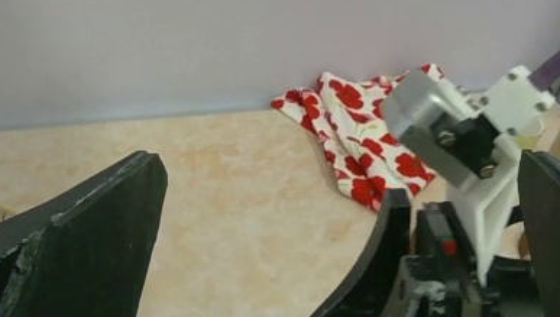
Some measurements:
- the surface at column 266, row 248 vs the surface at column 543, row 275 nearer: the surface at column 543, row 275
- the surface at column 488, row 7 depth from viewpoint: 39.8 inches
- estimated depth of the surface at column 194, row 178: 32.8 inches
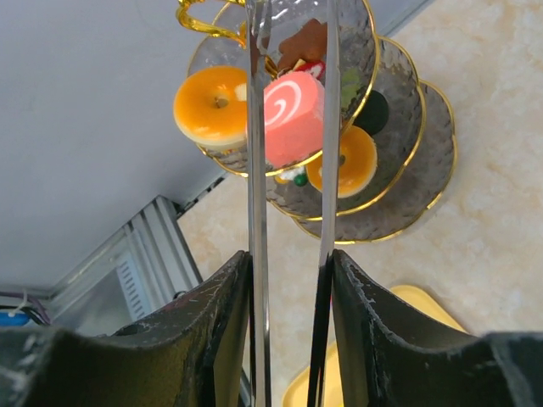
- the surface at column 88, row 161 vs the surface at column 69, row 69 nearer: the surface at column 69, row 69
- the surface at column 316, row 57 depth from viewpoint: 9.8 inches
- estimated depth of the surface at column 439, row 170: 15.7 inches
